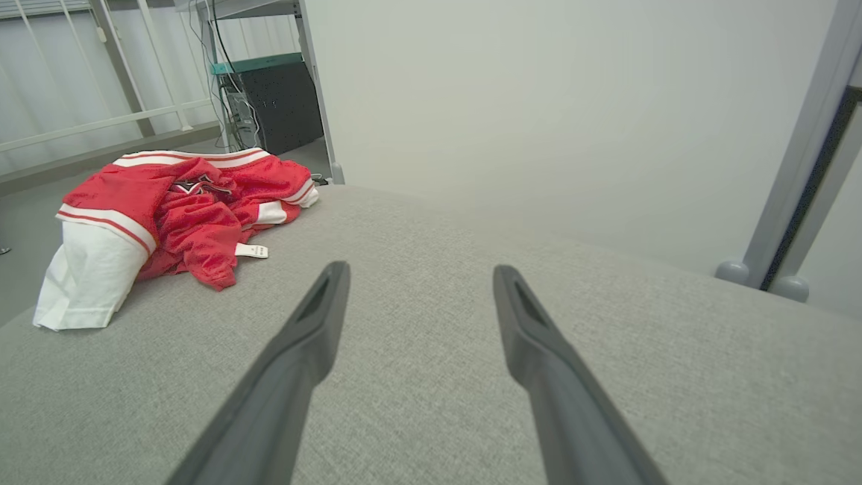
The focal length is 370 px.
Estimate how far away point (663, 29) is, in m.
0.47
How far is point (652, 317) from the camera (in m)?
0.27
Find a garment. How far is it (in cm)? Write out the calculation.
Location: (160, 214)
Edge pixels: (142, 152), (180, 272)
Size in pixels = √((180 - 142)² + (272 - 152)²) = 126 px
True size ≈ 12.8 cm
Distance = focal length · true size / size in pixels = 370 · 12.8 / 126 = 37.6 cm
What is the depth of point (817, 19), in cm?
37.4
